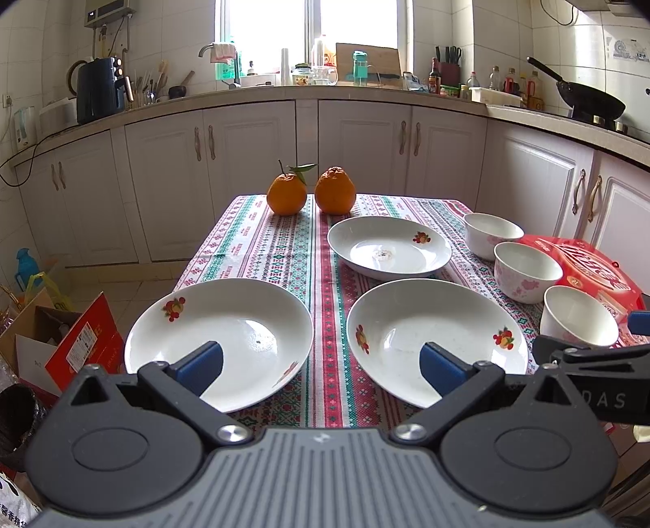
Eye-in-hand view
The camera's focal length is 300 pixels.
Depth-wise, the spot at x=254, y=46 or the spot at x=255, y=133: which comes first? -> Going with the spot at x=255, y=133.
How far is the spot at x=72, y=290 from me, looking through this camera, in m? -> Depth: 1.27m.
Which object, the spot at x=92, y=254 or the spot at x=560, y=310, has more distance to the camera? -> Looks like the spot at x=92, y=254.
Please give distance of the spot at x=560, y=310 from the spot at x=374, y=177. Answer in m. -> Roughly 1.03m in a straight line.
Estimate the real-world distance between the spot at x=72, y=290 and the spot at x=92, y=254. Answer in m. -> Close to 0.27m.
What's the z-distance of the spot at x=177, y=242 from the camera, in m? -> Approximately 1.29m.
The spot at x=374, y=177 is how far from the camera, in m? -> I'd estimate 1.21m.
